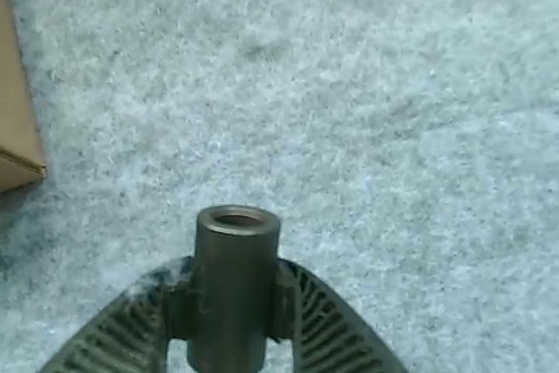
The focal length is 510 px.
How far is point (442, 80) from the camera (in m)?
0.171
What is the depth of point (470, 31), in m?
0.175
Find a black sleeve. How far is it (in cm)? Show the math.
Pixel: (236, 237)
Edge pixels: (191, 287), (274, 299)
Apparent size = sqrt((274 - 191)^2 + (299 - 287)^2) = 84 px
Actual size ≈ 1.9 cm
Distance from the camera = focal length * actual size / apparent size = 510 * 1.9 / 84 = 11.5 cm
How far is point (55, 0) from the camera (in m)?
0.197
